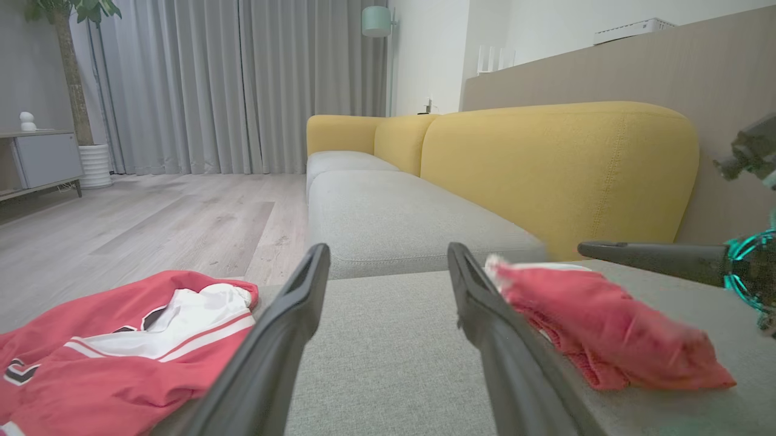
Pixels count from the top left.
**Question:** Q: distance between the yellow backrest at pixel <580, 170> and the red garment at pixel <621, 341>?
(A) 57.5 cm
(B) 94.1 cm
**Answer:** A

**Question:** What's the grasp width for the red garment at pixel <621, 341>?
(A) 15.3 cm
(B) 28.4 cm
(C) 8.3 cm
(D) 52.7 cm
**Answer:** C

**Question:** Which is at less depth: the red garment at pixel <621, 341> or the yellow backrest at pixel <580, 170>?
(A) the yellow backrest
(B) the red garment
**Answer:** B

